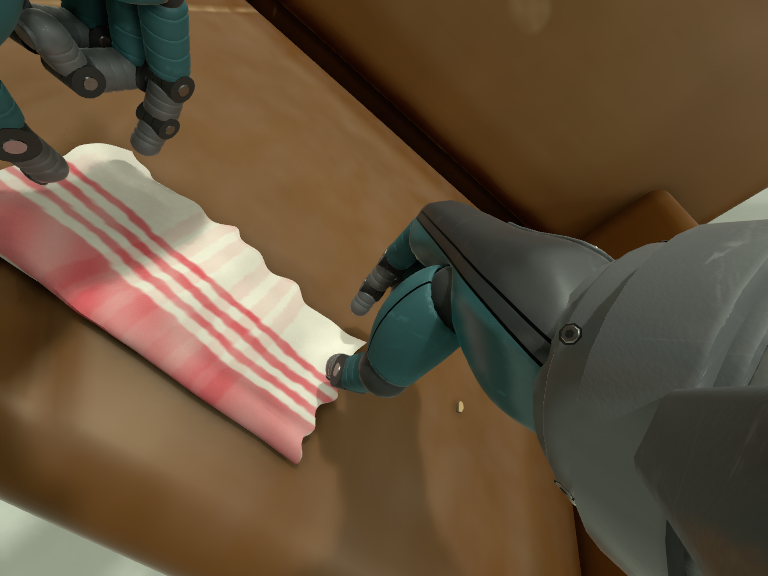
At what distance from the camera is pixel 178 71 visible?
0.469 feet

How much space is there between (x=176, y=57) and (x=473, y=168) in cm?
46.4

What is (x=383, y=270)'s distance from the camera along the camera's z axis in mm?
178

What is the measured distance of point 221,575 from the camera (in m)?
0.142

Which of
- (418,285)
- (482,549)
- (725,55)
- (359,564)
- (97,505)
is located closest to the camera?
(418,285)

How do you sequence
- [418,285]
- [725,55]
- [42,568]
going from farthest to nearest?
1. [725,55]
2. [42,568]
3. [418,285]

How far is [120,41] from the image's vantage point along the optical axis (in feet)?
0.445

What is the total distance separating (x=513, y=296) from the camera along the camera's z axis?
65 millimetres

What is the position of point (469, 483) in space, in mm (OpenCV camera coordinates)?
(68, 155, 230)

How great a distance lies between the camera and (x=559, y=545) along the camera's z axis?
24.9 centimetres

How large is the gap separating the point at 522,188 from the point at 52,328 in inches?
22.65

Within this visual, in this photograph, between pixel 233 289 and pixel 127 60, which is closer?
pixel 127 60

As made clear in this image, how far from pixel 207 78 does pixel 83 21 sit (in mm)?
197

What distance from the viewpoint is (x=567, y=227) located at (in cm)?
52.2

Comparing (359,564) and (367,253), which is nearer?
(359,564)

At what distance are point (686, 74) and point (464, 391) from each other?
20.17 inches

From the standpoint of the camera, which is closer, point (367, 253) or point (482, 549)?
point (482, 549)

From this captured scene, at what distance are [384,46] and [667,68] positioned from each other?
0.386 m

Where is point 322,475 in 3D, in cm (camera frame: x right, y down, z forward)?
(-3.7, 11.4, 17.7)

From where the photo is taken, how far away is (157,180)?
0.711 feet

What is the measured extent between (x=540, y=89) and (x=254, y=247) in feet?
1.519

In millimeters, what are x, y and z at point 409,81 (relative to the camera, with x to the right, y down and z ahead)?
(40, -323, 455)

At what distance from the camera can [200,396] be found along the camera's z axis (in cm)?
15.5
